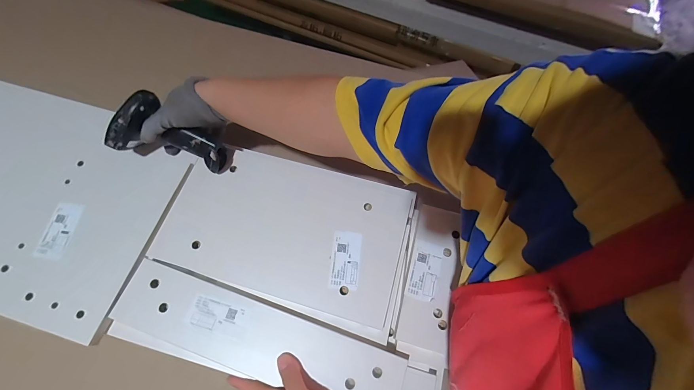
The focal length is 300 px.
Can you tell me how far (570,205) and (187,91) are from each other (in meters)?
0.41

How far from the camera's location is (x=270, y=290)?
0.40 meters

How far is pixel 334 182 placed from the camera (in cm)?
43.6

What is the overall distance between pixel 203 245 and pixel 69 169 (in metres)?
0.25

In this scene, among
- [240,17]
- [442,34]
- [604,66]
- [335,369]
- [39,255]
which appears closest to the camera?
[604,66]

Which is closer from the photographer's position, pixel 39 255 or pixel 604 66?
pixel 604 66

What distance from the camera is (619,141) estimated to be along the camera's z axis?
0.520ft

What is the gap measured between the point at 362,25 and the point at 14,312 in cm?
169.3

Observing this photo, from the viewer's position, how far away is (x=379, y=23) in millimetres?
1556

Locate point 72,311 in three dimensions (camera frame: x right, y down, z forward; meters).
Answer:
(-0.350, 0.148, 0.378)

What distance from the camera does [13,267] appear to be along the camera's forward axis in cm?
39.6

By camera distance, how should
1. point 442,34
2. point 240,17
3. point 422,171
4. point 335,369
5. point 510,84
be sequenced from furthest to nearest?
1. point 240,17
2. point 442,34
3. point 335,369
4. point 422,171
5. point 510,84

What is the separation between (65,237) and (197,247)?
0.18 m

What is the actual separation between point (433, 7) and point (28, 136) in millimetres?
1625

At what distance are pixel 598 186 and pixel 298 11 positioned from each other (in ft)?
6.20

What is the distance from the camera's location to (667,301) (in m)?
0.14

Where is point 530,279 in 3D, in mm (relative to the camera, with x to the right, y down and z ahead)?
(129, 60, 209)

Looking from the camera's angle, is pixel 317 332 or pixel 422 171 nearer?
pixel 422 171

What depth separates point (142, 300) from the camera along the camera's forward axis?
0.39 m

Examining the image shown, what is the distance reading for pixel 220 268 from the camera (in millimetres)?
405

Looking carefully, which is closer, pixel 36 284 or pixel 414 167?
pixel 414 167

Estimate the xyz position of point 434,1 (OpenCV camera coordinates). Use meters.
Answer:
(0.434, -0.963, 1.476)

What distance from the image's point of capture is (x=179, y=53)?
841 millimetres
